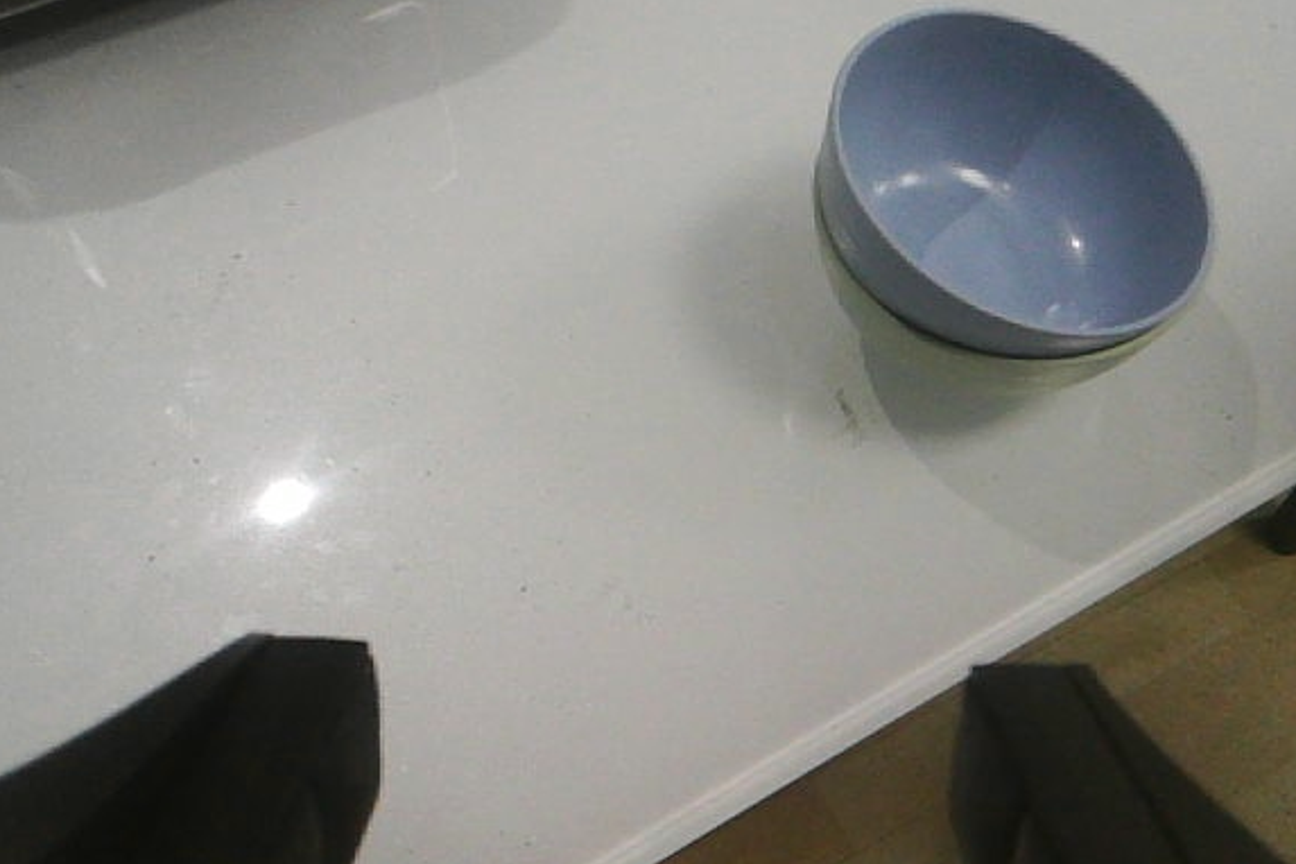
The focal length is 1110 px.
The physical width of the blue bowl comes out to 135 millimetres.
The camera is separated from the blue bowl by 428 millimetres.
